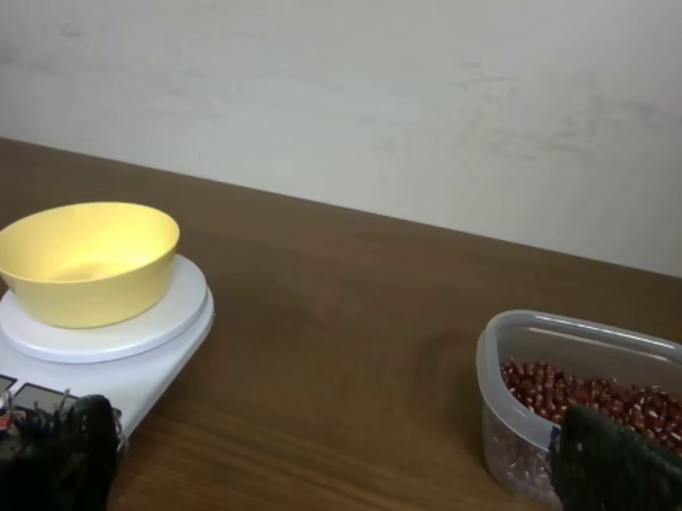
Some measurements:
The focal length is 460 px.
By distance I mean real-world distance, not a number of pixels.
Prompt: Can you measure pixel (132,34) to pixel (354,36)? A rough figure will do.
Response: 30 cm

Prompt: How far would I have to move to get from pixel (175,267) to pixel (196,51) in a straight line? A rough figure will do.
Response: 35 cm

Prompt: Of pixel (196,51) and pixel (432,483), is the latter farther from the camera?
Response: no

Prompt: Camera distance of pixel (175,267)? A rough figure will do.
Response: 38 cm

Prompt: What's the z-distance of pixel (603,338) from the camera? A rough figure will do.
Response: 32 cm

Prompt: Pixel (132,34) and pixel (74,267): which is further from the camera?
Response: pixel (132,34)

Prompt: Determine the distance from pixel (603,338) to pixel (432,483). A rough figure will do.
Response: 15 cm

